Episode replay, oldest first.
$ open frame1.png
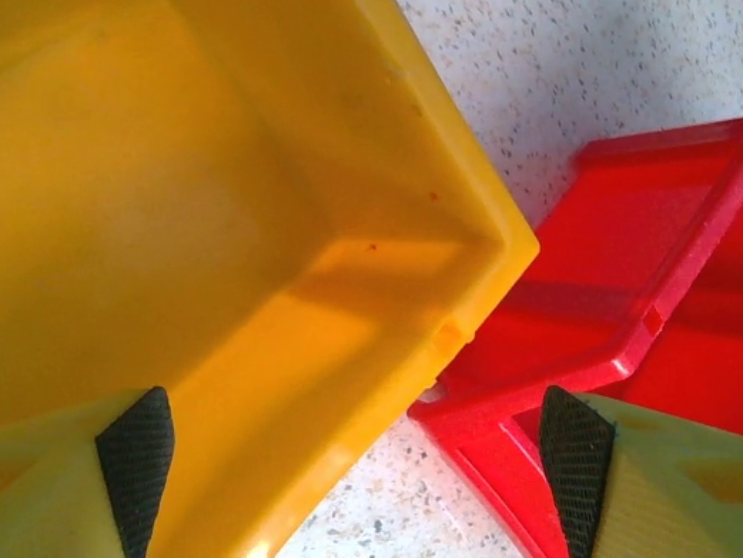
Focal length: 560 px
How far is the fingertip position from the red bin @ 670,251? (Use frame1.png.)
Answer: 12.2 cm
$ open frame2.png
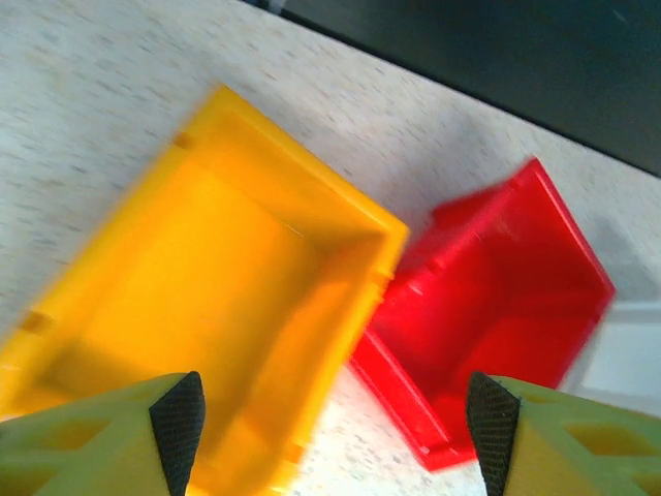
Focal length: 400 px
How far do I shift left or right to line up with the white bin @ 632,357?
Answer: 26.9 cm right
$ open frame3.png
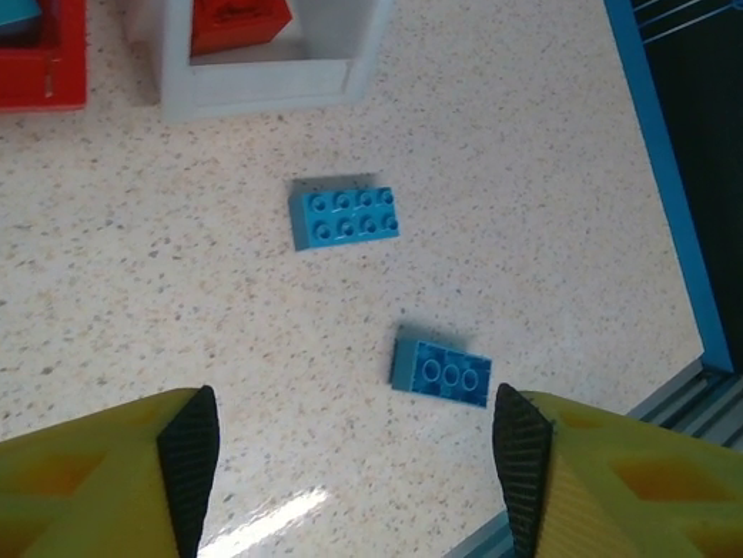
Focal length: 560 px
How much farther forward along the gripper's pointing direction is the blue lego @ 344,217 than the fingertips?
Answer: 22.1 cm
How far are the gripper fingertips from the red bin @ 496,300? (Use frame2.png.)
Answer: 28.3 cm
